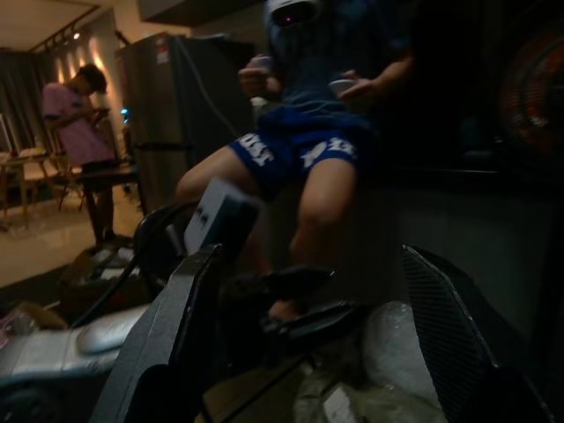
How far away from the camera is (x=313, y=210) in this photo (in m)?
0.815

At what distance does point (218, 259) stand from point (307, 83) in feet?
3.193

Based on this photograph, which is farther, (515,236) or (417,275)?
(515,236)

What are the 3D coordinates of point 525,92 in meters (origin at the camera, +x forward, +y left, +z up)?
(0.710, -0.473, 0.218)

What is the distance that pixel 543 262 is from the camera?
0.846 m

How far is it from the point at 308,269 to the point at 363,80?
2.537 feet

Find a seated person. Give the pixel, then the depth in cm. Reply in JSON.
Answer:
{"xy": [308, 151], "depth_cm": 92.3}

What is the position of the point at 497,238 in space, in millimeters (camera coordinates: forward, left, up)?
(879, -519, -87)

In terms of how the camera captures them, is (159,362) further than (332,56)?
No

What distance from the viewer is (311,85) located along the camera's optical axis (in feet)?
3.285

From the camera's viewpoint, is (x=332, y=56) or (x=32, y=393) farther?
(x=332, y=56)

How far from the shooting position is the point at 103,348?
0.217 metres

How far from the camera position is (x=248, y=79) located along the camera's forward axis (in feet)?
3.364

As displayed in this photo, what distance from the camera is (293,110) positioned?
38.36 inches

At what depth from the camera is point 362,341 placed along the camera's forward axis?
3.082ft

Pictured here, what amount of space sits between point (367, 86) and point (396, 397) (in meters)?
0.744

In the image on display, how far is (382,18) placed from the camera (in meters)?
0.898

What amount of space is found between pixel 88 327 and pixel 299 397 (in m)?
0.732
